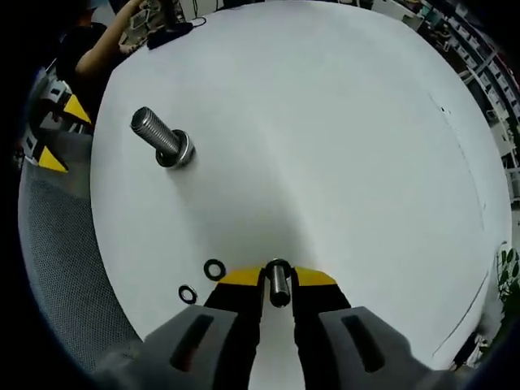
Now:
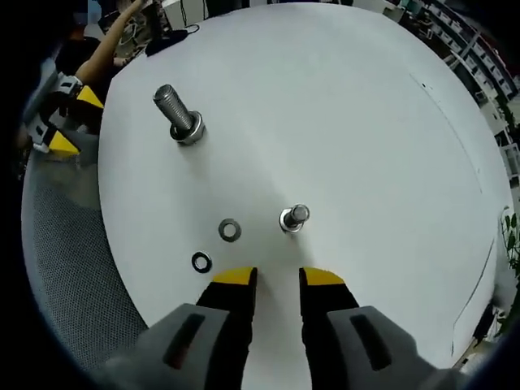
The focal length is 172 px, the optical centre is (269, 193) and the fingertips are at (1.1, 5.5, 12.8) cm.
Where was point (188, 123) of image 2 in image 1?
[174, 146]
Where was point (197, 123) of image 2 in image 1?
[185, 146]
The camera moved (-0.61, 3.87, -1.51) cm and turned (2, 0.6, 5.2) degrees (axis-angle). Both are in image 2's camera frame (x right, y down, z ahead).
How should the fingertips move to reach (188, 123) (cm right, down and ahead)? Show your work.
Match in image 1: (174, 146)
Lens distortion: too large to triangulate
Depth ≈ 13.8 cm
Right of the camera ≈ -7.7 cm
Down from the camera ≈ -6.6 cm
From the fingertips = (right, down, depth) - fingertips = (-7.7, -6.6, 13.8) - (1.1, 5.5, 12.8) = (-8.8, -12.1, 1.0) cm
Is that point where the fingertips would close? no
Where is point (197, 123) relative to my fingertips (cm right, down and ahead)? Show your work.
Match in image 1: (185, 146)
Lens distortion: too large to triangulate
Depth ≈ 14.6 cm
Right of the camera ≈ -7.0 cm
Down from the camera ≈ -6.8 cm
From the fingertips = (right, down, depth) - fingertips = (-7.0, -6.8, 14.6) - (1.1, 5.5, 12.8) = (-8.1, -12.3, 1.8) cm
Is that point where the fingertips would close? no
